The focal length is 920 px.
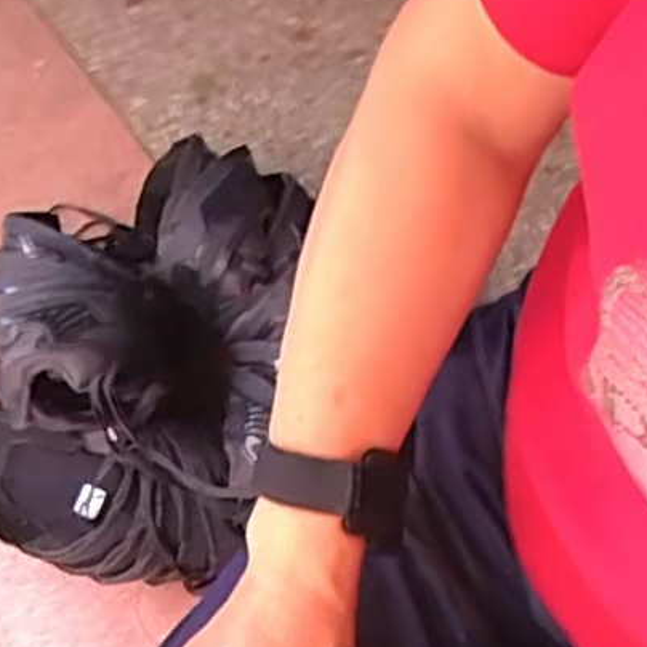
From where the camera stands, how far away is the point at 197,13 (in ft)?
4.135

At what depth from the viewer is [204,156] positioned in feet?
2.921

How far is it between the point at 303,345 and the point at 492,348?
150mm

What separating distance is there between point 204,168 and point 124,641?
1.490ft

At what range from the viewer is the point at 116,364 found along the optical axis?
2.453 ft

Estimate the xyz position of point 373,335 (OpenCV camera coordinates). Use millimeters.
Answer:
(19, 6, 350)

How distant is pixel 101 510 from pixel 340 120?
0.570 meters

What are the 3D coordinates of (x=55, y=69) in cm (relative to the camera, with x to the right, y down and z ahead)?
(-32.6, -29.9, 120.2)

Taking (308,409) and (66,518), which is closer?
(308,409)

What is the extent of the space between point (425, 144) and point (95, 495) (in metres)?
0.594

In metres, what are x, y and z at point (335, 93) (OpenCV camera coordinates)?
(0.015, -0.267, 1.175)

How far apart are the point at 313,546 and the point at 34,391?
0.464m

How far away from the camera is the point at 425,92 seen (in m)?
0.330

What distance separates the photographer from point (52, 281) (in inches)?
31.24

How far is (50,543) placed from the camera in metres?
0.823

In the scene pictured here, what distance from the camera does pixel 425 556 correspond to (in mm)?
433

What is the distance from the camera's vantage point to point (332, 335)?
352 millimetres

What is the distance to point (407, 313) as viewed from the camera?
0.354m

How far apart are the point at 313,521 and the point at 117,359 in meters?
0.426
